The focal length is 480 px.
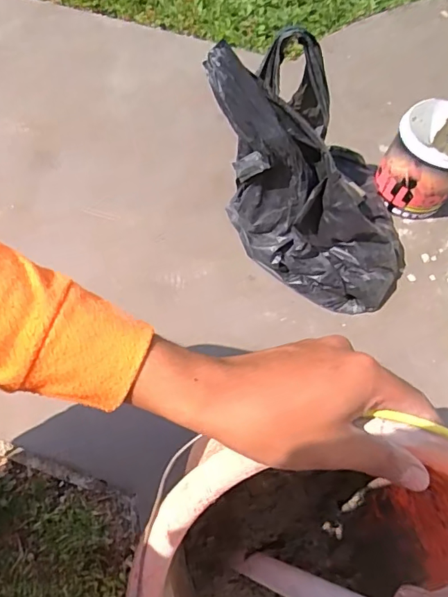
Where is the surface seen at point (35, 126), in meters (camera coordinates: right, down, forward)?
(-0.305, -0.278, 0.741)

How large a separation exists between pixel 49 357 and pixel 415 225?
0.622 m

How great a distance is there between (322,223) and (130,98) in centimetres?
41.6

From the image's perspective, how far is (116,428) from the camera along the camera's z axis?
1.812 feet

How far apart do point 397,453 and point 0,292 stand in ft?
0.765

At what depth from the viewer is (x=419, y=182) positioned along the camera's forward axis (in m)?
0.662

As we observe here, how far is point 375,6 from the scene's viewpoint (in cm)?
99.1

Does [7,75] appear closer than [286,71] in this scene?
Yes

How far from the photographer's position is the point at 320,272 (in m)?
0.624

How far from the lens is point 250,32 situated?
3.049ft

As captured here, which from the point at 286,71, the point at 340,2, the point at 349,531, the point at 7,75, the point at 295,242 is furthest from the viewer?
the point at 340,2

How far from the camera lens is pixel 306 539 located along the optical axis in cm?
49.0

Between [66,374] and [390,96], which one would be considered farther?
[390,96]

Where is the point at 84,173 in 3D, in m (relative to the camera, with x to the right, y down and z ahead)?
(-0.213, -0.190, 0.707)

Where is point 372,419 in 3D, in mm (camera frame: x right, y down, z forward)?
(86, 71, 294)

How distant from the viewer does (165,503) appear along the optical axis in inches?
11.42

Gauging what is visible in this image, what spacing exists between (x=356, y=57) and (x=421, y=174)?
14.52 inches

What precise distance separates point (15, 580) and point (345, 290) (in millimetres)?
506

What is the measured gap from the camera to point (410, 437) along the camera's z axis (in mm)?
294

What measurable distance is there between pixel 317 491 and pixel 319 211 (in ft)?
1.068

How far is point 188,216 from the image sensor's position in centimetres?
69.6

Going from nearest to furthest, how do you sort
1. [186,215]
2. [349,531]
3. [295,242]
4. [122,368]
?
[122,368] → [349,531] → [295,242] → [186,215]

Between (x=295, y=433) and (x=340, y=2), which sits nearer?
(x=295, y=433)
